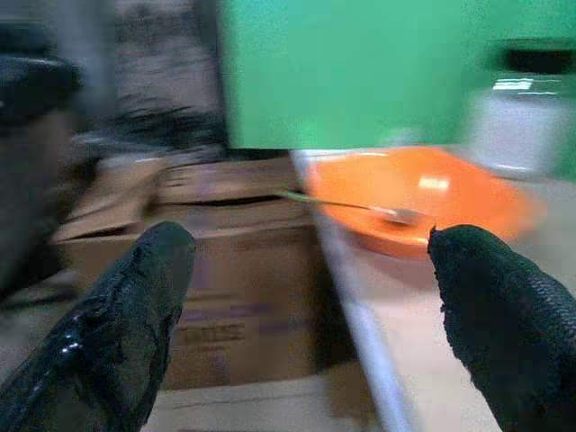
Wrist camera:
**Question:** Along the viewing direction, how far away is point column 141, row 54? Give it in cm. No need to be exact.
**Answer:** 107 centimeters

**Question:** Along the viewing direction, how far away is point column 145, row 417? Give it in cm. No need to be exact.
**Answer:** 7 centimeters

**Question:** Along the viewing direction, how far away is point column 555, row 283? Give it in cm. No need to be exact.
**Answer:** 7 centimeters

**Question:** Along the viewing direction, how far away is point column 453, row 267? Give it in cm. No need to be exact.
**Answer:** 9 centimeters

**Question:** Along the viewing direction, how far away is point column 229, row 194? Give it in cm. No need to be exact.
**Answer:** 83 centimeters

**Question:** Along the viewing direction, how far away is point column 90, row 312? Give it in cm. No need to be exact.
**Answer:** 6 centimeters

